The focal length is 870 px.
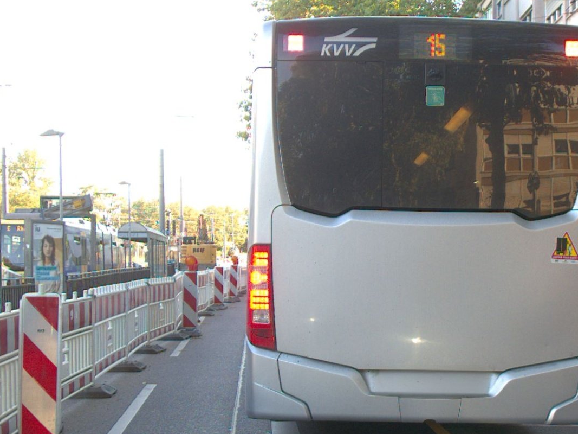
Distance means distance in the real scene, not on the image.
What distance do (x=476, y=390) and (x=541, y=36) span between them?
2.32 m

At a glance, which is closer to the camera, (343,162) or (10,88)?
(343,162)

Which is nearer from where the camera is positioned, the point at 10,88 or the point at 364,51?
the point at 364,51

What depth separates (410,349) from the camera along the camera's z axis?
578cm

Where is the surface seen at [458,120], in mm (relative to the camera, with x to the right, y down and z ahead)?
(1135, -619, 5846)

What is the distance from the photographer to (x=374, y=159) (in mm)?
5901

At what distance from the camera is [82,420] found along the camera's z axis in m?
8.20

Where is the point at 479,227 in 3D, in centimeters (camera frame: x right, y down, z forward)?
(128, 7, 581)

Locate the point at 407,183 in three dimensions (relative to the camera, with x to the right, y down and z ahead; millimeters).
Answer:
(797, -217, 5848)

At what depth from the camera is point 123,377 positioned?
11.1 m

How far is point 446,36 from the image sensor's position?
5948 millimetres

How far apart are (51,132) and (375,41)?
1920 cm

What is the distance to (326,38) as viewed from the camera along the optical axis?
597 cm

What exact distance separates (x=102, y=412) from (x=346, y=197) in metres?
3.93

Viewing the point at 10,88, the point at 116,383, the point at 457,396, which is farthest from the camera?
the point at 10,88

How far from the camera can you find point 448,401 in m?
5.74

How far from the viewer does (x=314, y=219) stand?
19.2ft

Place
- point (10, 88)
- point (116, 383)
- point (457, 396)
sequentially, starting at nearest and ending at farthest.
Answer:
point (457, 396)
point (116, 383)
point (10, 88)

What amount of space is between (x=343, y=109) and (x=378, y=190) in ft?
1.86

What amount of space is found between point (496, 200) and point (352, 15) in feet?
5.04

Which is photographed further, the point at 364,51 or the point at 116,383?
the point at 116,383

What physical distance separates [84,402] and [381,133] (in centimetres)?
483

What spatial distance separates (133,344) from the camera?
1228cm
